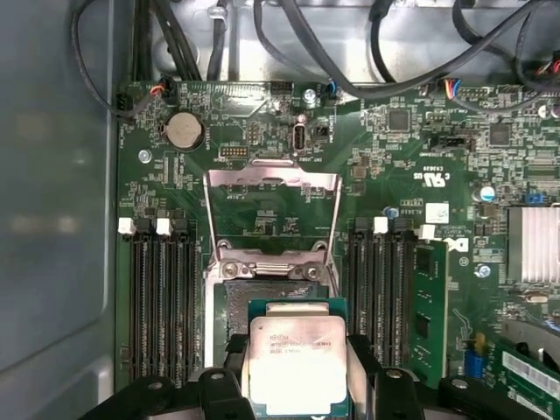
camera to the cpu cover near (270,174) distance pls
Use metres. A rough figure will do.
Maybe 0.20 metres.

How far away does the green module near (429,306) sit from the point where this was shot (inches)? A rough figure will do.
Approximately 7 inches.

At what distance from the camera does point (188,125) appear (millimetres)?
About 195 millimetres.

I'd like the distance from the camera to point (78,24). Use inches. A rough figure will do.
Close to 6 inches.

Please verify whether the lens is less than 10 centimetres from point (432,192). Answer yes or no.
no

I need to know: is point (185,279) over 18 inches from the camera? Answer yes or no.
no

